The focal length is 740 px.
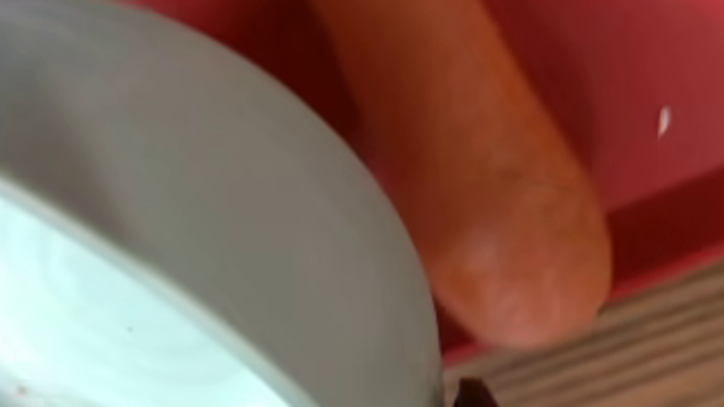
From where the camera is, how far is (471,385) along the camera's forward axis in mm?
92

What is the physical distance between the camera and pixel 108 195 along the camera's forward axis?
0.06 meters

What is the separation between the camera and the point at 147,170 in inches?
2.51

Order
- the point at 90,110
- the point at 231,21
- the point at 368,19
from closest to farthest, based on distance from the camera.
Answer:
the point at 90,110 < the point at 368,19 < the point at 231,21

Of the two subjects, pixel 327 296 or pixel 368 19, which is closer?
pixel 327 296

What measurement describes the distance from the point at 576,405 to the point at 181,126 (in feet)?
0.55

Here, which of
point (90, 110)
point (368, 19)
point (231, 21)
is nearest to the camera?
point (90, 110)

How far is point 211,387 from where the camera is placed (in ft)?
0.45

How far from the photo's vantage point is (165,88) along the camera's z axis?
2.93 inches

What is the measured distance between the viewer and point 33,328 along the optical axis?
0.14 metres

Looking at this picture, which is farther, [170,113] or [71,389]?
[71,389]

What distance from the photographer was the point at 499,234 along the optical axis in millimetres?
141

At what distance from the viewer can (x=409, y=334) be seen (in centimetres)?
8.2

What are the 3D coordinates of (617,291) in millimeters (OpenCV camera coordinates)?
(61, 21, 174)

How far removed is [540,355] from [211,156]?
0.15 metres

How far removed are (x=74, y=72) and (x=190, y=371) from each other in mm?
79

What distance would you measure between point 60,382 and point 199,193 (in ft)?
0.30

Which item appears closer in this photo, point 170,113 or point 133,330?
point 170,113

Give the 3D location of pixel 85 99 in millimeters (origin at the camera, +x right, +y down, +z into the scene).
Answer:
(-24, -9, 67)

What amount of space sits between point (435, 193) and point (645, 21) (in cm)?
6.3

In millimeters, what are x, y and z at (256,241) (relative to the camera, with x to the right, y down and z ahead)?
(-9, 3, 67)

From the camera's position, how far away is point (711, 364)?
7.93 inches

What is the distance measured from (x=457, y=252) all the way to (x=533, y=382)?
0.242 feet
